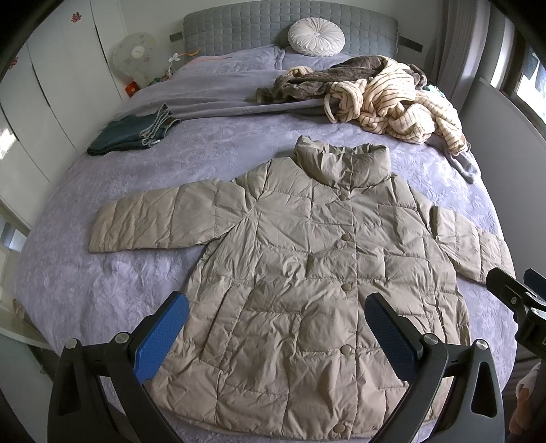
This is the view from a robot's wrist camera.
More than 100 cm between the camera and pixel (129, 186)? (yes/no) No
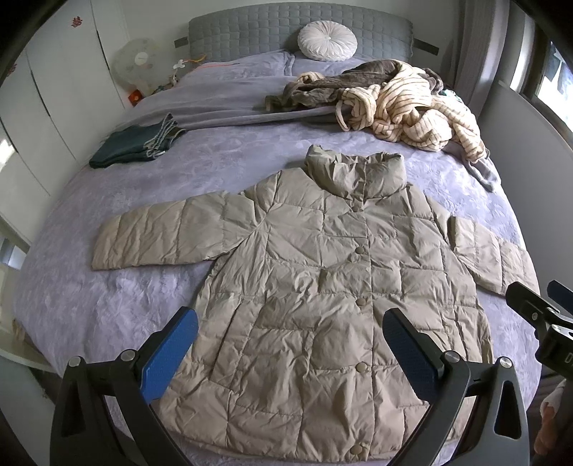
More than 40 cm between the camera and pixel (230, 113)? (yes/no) Yes
